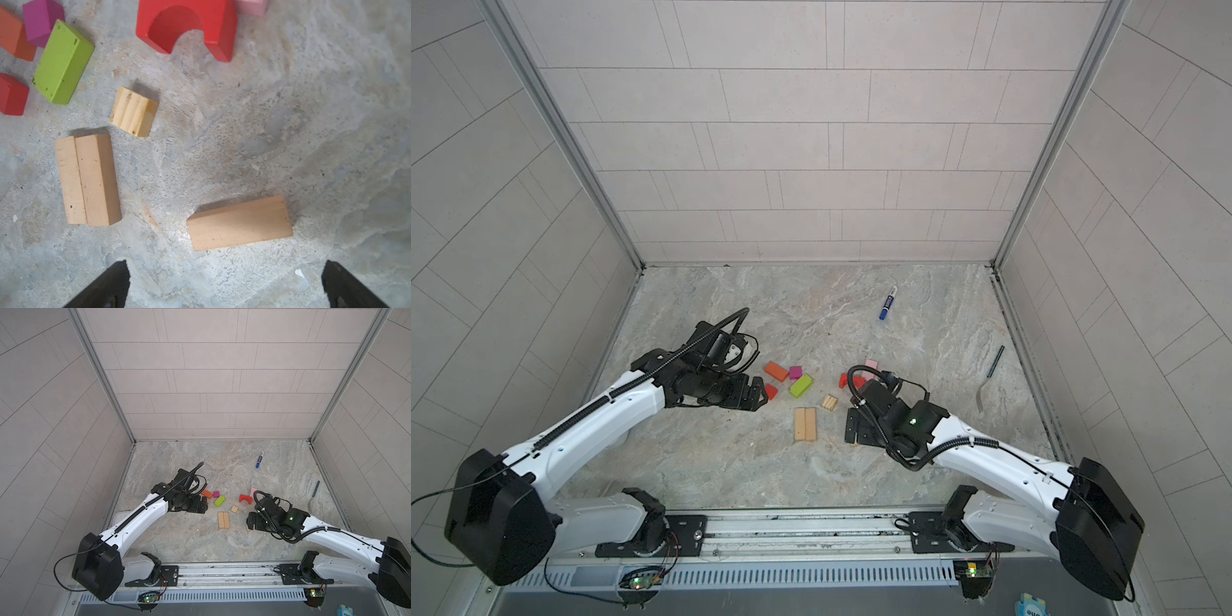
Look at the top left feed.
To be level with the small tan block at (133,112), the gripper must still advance 95 millimeters.
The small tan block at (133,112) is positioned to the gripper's left.
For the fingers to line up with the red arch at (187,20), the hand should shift 24 millimeters to the left.
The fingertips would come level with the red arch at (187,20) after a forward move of 105 millimeters.
